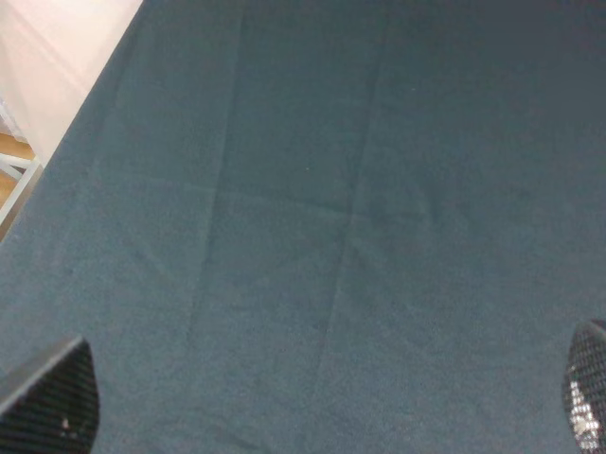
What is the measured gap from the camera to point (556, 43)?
1.691ft

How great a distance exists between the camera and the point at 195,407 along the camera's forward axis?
33.4cm

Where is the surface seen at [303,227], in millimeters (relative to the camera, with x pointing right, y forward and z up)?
(1, 402, -3)

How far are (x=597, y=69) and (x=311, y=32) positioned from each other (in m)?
0.25

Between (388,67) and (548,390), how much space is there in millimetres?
283

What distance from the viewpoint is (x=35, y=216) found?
0.40 metres

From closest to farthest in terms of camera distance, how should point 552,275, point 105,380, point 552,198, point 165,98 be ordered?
point 105,380 → point 552,275 → point 552,198 → point 165,98

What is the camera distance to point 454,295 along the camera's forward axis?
1.241 ft

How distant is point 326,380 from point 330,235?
101mm

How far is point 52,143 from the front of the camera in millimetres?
870

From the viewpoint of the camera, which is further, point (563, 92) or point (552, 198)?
point (563, 92)

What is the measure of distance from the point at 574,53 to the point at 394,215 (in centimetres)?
24.5

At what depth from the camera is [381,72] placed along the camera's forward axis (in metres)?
0.49

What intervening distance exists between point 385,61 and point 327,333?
0.835 ft

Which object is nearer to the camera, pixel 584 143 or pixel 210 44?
pixel 584 143

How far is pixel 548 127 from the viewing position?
1.512 ft

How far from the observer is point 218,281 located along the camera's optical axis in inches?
14.85

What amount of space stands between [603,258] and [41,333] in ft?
1.21

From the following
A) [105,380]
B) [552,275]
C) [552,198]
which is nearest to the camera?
[105,380]

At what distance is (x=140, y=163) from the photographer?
0.43 metres

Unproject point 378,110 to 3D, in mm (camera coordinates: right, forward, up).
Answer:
(61, 464, 92)

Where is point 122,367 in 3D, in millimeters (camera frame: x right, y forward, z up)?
(-107, 345, -85)

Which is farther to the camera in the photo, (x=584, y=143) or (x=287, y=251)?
(x=584, y=143)
